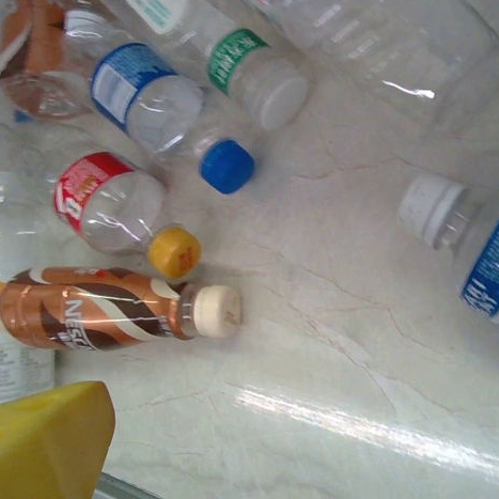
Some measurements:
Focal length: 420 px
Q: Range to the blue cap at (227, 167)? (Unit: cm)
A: roughly 24.7 cm
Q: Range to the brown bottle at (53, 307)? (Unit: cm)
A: roughly 26.5 cm
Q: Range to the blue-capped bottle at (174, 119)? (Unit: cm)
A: roughly 25.3 cm
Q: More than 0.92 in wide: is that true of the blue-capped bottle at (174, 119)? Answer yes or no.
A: yes
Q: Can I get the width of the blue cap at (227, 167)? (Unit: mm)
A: roughly 30 mm
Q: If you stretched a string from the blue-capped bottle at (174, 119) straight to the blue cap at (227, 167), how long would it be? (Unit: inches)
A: roughly 1.8 in
